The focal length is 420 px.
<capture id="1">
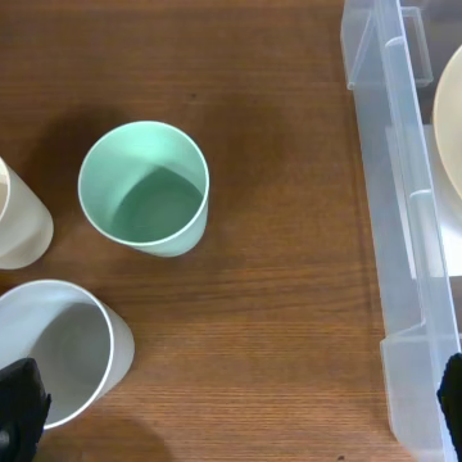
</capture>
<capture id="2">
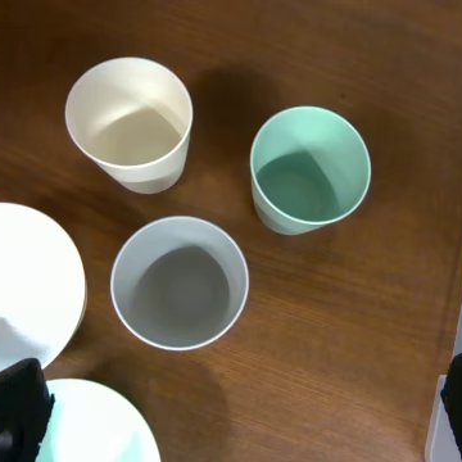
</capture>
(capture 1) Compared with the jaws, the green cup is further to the left in the image.
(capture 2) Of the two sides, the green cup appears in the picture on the right.
